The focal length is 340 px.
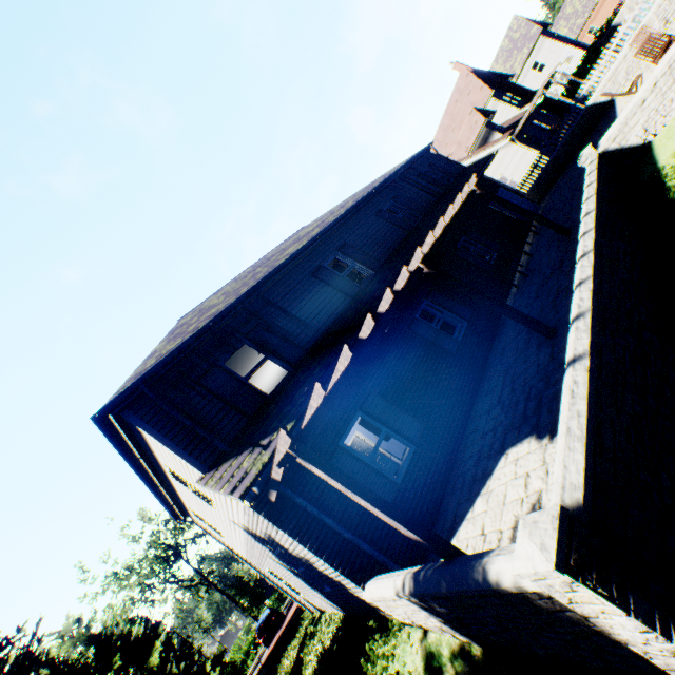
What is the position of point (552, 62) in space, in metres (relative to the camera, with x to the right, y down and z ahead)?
(25.68, -32.87, 40.38)

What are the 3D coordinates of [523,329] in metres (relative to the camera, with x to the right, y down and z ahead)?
(4.80, -0.20, 8.70)

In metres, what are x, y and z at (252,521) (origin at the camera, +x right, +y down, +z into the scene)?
(-1.86, 4.04, 7.40)

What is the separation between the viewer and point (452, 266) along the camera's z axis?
1298cm

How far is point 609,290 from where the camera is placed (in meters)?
4.48

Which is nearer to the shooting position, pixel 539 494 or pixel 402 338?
pixel 539 494

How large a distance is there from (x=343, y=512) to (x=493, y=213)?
15490 millimetres

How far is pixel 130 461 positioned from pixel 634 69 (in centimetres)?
2292

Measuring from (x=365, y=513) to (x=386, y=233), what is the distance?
10.2m

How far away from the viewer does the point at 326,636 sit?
32.2ft

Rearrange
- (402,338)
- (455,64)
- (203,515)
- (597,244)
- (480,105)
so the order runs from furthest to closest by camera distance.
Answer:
(455,64)
(480,105)
(203,515)
(402,338)
(597,244)

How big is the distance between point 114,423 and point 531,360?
896 centimetres

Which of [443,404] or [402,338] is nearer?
[443,404]

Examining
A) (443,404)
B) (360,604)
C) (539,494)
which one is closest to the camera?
(539,494)

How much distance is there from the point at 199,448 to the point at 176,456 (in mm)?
465

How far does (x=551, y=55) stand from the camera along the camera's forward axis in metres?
40.0

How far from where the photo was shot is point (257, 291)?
982 cm

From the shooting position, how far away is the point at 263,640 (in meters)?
22.2

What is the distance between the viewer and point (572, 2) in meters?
51.9

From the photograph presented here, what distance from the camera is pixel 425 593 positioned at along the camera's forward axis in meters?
4.01

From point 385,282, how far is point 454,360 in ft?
10.2

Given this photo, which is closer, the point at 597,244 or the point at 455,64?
the point at 597,244

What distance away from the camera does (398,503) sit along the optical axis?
23.5 feet
